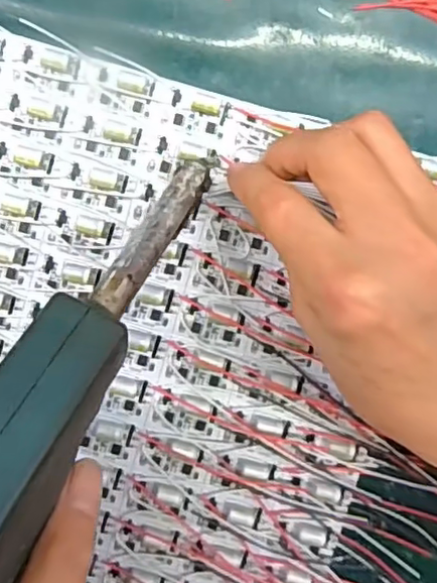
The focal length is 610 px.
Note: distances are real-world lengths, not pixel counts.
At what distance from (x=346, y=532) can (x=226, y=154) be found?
19.0 cm

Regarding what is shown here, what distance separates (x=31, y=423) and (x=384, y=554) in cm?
22.6

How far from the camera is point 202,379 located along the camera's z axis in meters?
0.297

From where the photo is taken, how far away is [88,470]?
220 millimetres

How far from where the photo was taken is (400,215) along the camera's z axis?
20.8 cm

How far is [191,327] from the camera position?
29.0 centimetres

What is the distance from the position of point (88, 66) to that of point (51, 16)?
27mm

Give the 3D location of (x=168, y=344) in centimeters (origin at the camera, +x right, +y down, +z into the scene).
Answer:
(-2.5, 2.3, 29.1)

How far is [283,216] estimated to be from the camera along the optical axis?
0.717 feet

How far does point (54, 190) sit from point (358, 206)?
0.134 meters

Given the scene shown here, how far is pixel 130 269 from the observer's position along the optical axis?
20.7 centimetres

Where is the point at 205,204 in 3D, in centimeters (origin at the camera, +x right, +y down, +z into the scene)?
(-0.6, -4.1, 27.7)

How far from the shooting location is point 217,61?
10.33 inches

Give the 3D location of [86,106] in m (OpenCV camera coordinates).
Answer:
(-0.060, -0.083, 0.258)

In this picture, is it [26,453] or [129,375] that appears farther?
[129,375]

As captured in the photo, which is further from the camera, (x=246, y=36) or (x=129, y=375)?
(x=129, y=375)

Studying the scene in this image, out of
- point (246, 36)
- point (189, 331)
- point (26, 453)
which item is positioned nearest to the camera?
point (26, 453)

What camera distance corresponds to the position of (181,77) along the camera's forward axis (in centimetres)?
26.2

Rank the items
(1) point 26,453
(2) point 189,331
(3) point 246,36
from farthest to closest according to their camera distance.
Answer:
(2) point 189,331 > (3) point 246,36 > (1) point 26,453

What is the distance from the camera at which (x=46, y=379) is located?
171 mm

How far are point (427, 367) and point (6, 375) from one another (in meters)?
0.137

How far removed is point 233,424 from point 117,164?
133 mm
